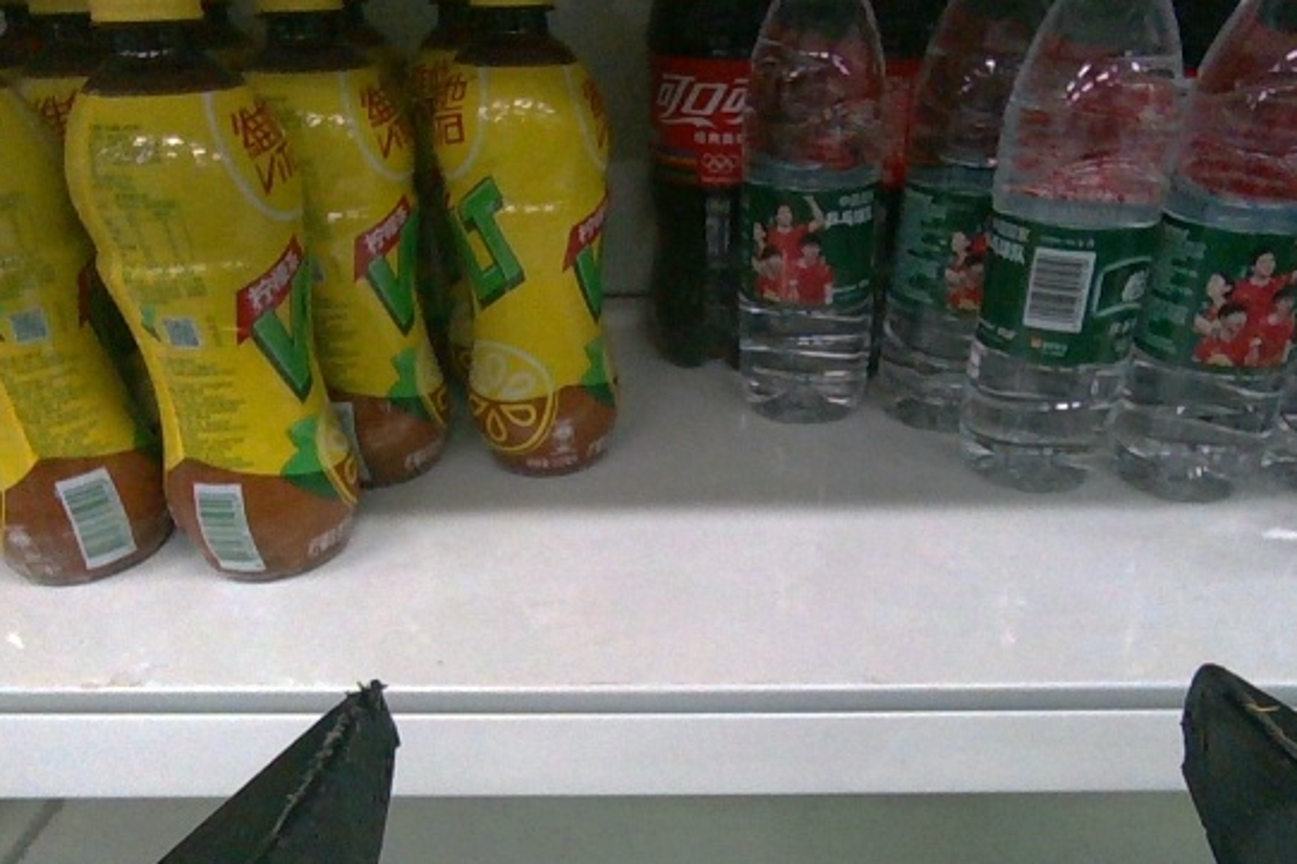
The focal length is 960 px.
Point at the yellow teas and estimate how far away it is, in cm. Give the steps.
Location: (223, 276)
Opposite edges: (111, 292), (306, 232)
Size in the image = sqrt((306 - 111)**2 + (292 - 232)**2) = 204 px
True size ~ 6.2 cm
Depth = focal length * true size / size in the image = 960 * 6.2 / 204 = 29.2 cm
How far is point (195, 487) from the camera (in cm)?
32.8
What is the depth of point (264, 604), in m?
0.344
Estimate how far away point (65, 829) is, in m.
0.552
